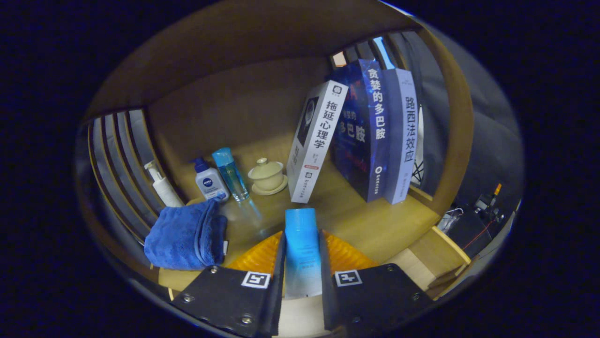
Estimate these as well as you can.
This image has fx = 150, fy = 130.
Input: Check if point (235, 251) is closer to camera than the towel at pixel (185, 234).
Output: Nope
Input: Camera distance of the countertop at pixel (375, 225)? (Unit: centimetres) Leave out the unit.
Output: 20.7
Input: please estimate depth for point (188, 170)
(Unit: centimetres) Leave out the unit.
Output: 32.7
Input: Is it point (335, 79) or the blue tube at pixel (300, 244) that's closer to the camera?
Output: blue tube at pixel (300, 244)
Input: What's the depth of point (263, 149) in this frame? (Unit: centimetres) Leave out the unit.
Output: 37.4
